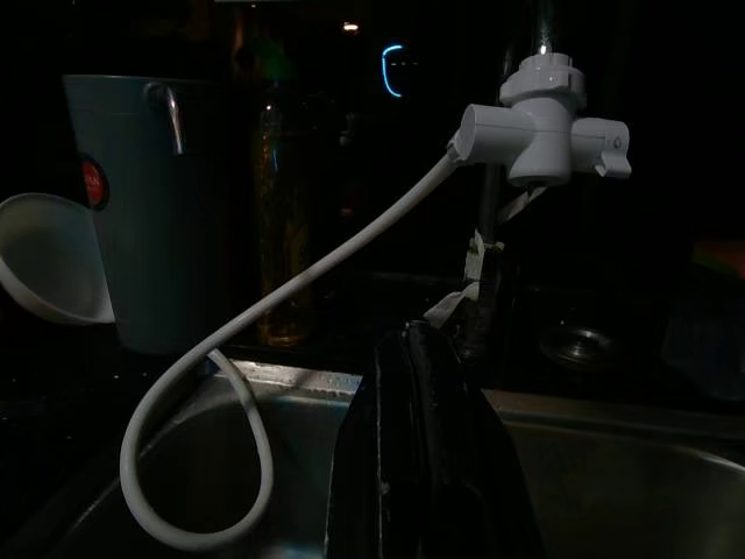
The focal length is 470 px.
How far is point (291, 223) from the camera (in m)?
0.410
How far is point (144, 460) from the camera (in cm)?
34.0
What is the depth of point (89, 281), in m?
0.496
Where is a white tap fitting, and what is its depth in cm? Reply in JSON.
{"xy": [537, 136], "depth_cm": 22.0}
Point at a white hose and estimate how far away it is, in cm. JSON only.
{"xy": [184, 540], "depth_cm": 28.9}
